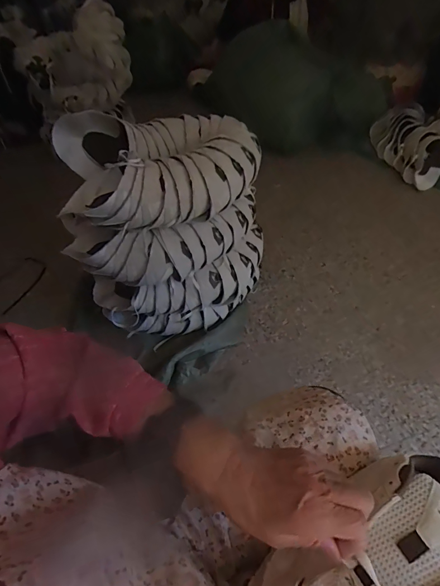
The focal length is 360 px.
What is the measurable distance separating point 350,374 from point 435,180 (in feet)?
3.318

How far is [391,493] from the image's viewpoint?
12.51 inches

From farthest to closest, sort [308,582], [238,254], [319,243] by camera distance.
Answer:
1. [319,243]
2. [238,254]
3. [308,582]

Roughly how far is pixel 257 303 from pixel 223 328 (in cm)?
15.9

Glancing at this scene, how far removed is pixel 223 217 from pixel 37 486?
660 mm

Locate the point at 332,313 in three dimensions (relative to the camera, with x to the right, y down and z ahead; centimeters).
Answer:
(33.3, 6.0, 105.7)

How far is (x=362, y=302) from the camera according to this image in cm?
107.3

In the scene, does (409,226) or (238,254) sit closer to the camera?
(238,254)

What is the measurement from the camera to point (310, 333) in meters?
1.016

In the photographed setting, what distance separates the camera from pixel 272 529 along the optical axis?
28.3 cm

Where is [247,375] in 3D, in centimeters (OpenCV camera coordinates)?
(7.4, 22.2, 95.6)

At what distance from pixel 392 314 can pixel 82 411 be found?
93.9 centimetres

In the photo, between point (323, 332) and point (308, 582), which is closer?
point (308, 582)

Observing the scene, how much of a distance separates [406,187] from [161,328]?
1.159m

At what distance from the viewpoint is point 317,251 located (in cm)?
122.4

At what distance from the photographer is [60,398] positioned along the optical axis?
332mm

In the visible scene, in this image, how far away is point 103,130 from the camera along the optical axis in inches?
33.65

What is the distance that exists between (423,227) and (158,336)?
3.369ft

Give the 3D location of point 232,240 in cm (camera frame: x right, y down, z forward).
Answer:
(3.1, -12.8, 87.3)

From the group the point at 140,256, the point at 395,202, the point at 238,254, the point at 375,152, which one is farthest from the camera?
the point at 375,152

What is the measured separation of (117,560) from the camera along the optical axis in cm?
26.5

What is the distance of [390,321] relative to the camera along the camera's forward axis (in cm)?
101.6
